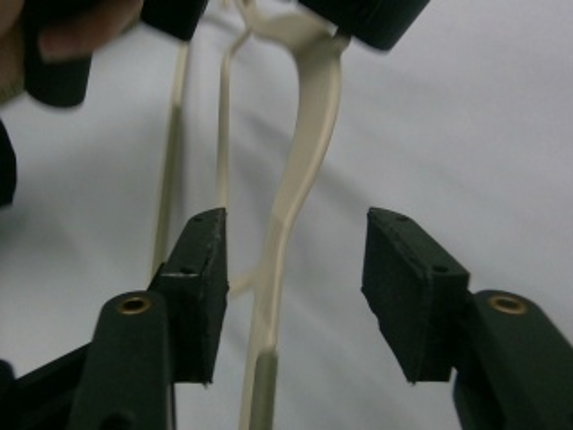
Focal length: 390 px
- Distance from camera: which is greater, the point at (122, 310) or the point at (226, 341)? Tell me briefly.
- The point at (226, 341).
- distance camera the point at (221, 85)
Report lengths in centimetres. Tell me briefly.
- The depth is 27.4cm.
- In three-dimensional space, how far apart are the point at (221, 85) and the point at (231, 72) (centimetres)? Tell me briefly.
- About 1.5cm, straight-line.
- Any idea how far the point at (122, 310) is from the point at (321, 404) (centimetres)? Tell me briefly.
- That's roughly 10.9cm.
